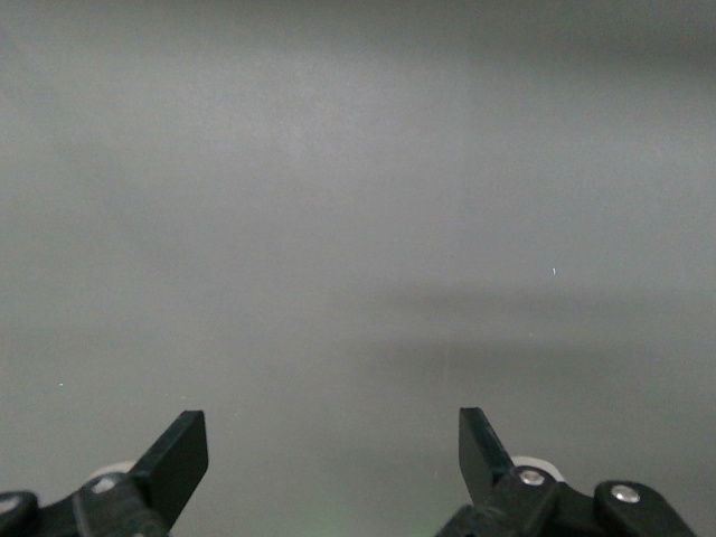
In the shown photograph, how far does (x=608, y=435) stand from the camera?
1.994 feet

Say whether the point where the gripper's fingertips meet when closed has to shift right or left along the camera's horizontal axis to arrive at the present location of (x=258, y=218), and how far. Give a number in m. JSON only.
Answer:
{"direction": "left", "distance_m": 0.125}

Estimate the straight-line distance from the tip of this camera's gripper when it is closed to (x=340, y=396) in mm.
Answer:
468

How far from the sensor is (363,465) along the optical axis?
2.094 feet

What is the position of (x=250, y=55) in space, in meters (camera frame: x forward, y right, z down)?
(0.534, -0.138, -0.270)

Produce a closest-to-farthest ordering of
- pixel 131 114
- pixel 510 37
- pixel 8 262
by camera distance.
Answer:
pixel 510 37, pixel 131 114, pixel 8 262

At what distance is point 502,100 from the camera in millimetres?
528

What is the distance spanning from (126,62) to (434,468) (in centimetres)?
69.0

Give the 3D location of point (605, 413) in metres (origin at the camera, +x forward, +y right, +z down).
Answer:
(0.601, 0.342, 0.196)

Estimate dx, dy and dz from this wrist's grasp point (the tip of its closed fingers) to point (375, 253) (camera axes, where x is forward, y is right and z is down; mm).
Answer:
(410, 29, -89)

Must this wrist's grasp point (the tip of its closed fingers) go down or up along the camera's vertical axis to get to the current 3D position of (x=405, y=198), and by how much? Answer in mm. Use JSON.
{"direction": "up", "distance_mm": 158}

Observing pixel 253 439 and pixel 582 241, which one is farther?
pixel 253 439

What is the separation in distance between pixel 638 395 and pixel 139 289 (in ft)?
2.323

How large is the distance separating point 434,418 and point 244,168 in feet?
1.419

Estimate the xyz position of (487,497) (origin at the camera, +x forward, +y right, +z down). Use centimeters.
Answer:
(10.6, 3.1, 5.5)

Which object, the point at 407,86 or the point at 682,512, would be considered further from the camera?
the point at 682,512

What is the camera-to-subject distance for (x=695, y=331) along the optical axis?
57.2 cm

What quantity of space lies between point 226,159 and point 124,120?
142 mm

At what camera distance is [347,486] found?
2.121ft

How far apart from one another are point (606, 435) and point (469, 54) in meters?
0.547

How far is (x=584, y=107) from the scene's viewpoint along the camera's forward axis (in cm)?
52.5

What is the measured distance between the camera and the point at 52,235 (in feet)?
1.947

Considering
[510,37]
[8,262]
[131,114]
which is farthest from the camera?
[8,262]

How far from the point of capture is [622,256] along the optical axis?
1.829 ft

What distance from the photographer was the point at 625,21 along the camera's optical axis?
50.4cm

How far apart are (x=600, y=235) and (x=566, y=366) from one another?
182 mm
